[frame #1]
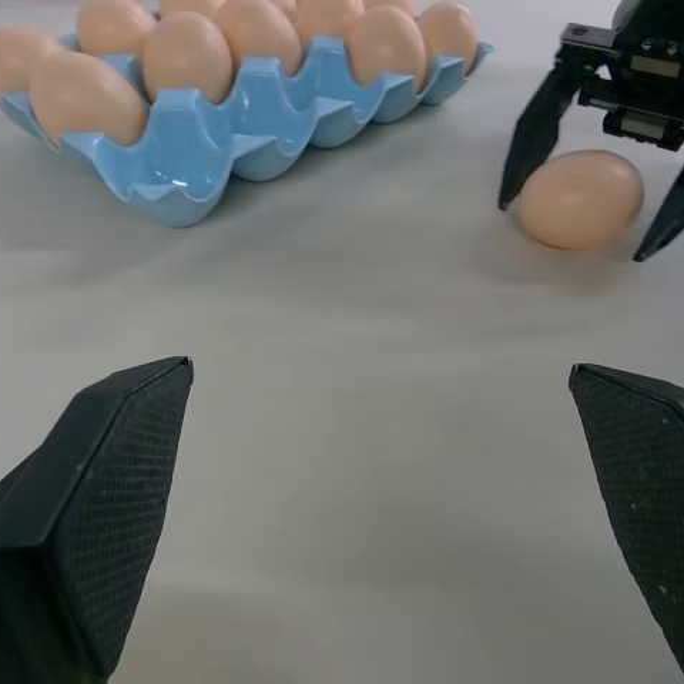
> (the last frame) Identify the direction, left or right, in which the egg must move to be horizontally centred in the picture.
left
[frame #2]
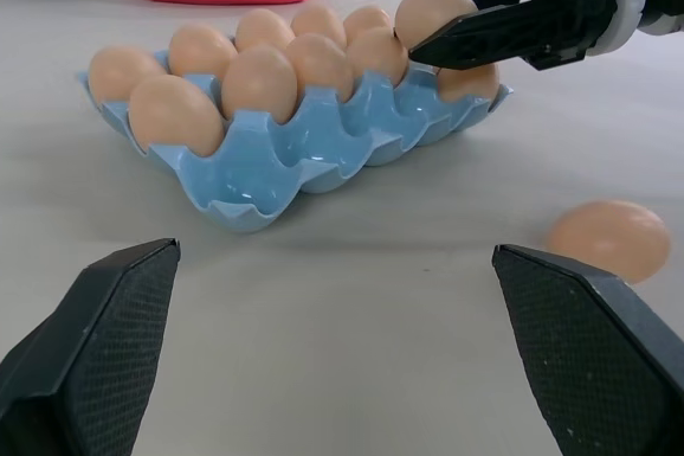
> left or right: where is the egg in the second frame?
left
